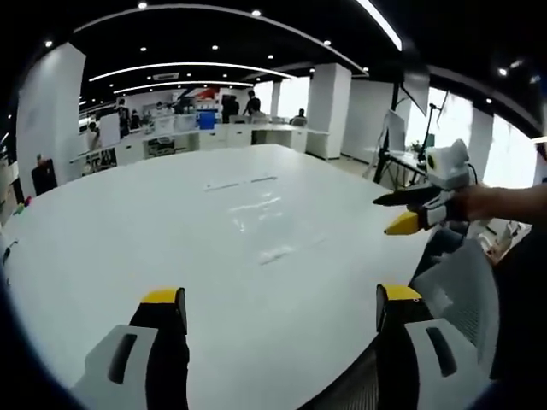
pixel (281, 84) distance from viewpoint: 493 cm
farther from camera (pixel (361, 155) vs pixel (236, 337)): pixel (361, 155)
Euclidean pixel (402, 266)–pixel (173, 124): 258 cm
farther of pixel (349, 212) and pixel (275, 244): pixel (349, 212)
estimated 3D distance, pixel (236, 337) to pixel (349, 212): 46 cm
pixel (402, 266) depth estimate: 32 cm
